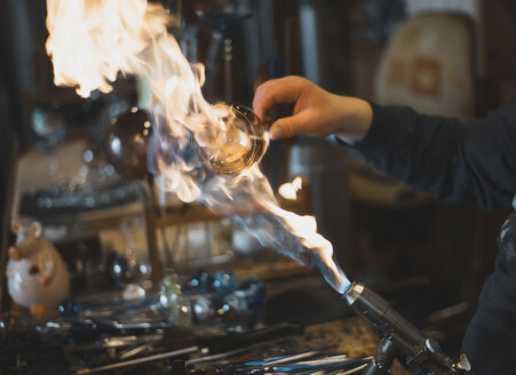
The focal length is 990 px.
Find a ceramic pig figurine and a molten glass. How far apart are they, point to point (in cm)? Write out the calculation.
Ceramic pig figurine: at (36, 270), depth: about 131.9 cm
Molten glass: at (232, 142), depth: about 112.2 cm
Offset in the image plane: about 31.2 cm
Depth offset = 131.9 - 112.2 = 19.7 cm
Distance = sqrt(offset in the image plane^2 + depth offset^2) = sqrt(31.2^2 + 19.7^2) = 36.9 cm
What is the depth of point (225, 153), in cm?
112.4
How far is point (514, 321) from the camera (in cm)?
113.8
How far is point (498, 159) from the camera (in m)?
1.27
